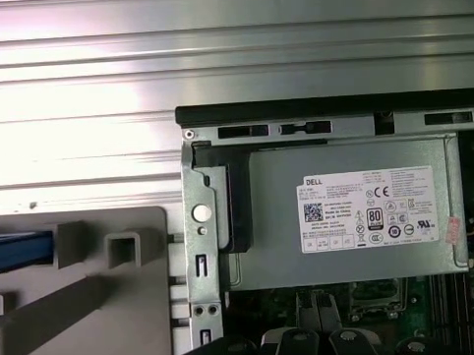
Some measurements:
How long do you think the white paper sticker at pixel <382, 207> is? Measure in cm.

7.6 cm.

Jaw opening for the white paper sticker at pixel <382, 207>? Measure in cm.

4.3 cm.

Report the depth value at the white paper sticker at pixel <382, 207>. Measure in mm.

217 mm.

